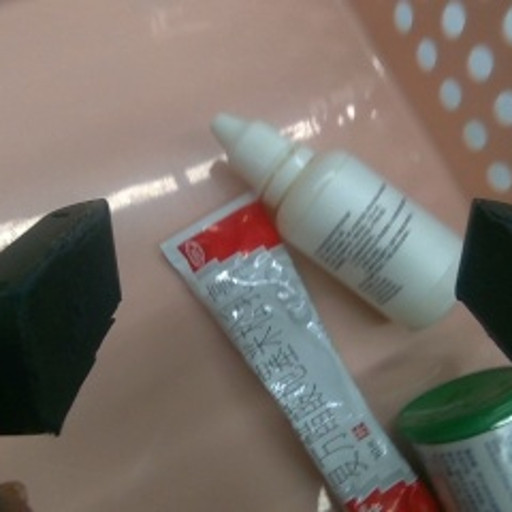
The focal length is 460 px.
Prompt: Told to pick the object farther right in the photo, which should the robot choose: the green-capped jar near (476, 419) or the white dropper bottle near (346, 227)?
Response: The green-capped jar

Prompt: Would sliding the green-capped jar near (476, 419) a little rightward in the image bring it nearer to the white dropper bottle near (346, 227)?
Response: No

